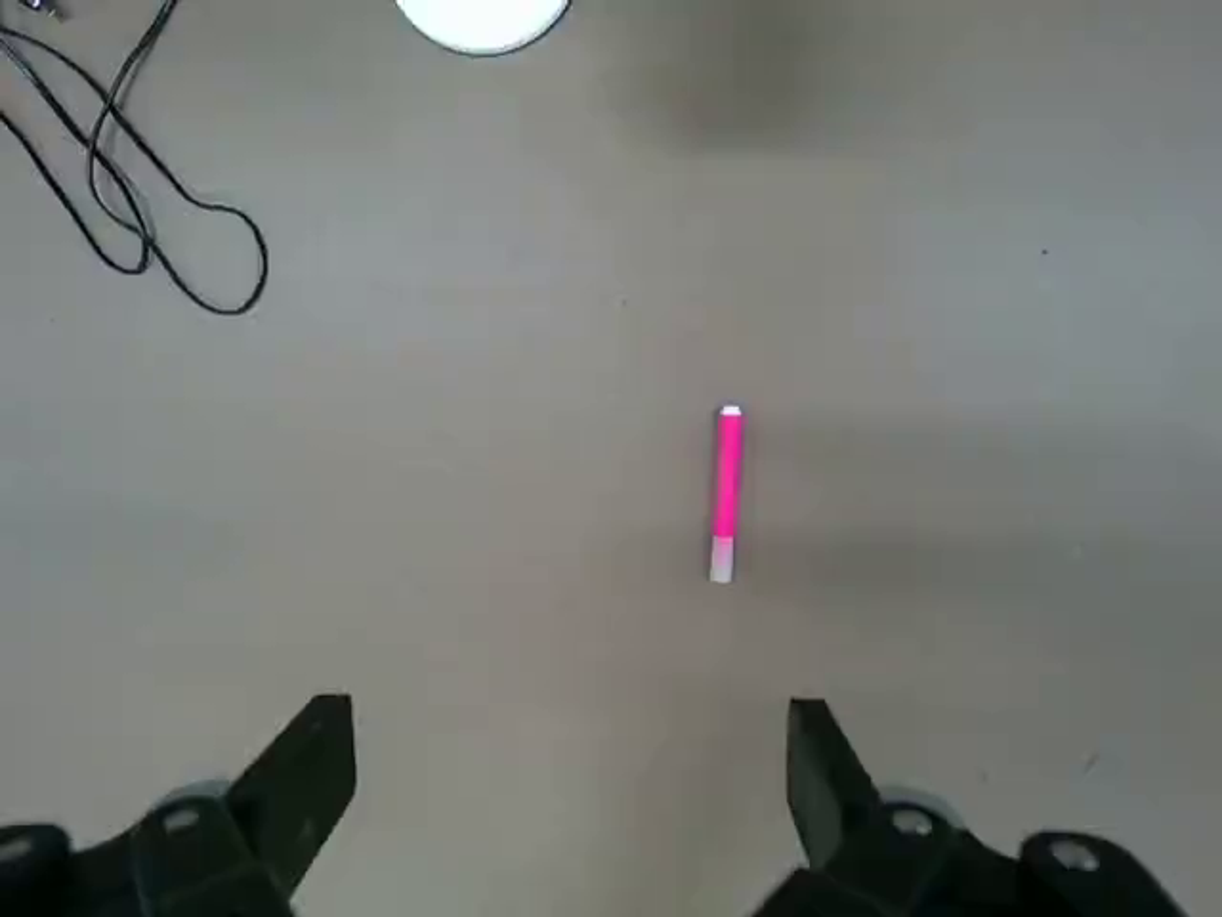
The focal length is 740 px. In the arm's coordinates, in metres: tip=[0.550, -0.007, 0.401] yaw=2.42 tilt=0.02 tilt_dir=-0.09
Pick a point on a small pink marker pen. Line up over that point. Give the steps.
Small pink marker pen: at (732, 415)
Going straight down, the gripper lands at: (620, 463)
Error right in the image: about 0.080 m
Error up in the image: about 0.037 m
Image right, in the arm's axes = (cos(yaw), sin(yaw)) = (cos(2.42), sin(2.42)) = (-0.751, 0.661)
Image up, in the arm's axes = (-sin(yaw), cos(yaw)) = (-0.661, -0.751)
Move = error right * image right + error up * image up = 0.080 * (-0.751, 0.661) + 0.037 * (-0.661, -0.751) = (-0.085, 0.025) m
Goal = tip + move = (0.550, -0.007) + (-0.085, 0.025) = (0.465, 0.018) m
Length of the move = sqrt((-0.085)^2 + 0.025^2) = 0.089 m
Lined up already (within 0.02 m)? 0.089 >= 0.02, so no
